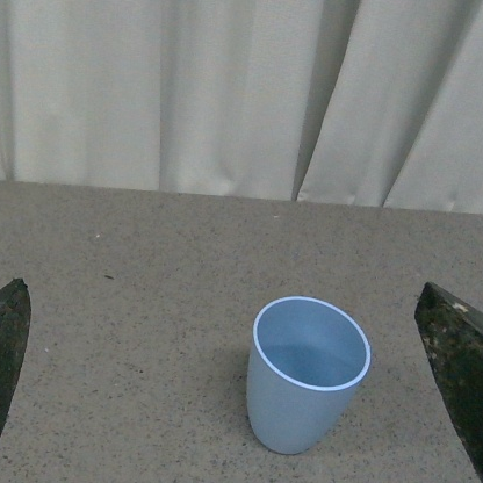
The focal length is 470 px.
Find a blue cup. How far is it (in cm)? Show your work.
Location: (310, 355)
Endpoints: (298, 451), (317, 299)
Apparent span = sqrt((317 - 298)^2 + (451 - 299)^2) = 153 px
Real span ≈ 11.1 cm
Depth = focal length * real span / apparent span = 470 * 11.1 / 153 = 34.1 cm
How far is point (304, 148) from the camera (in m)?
0.612
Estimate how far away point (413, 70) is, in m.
0.550
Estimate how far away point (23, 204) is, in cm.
59.9
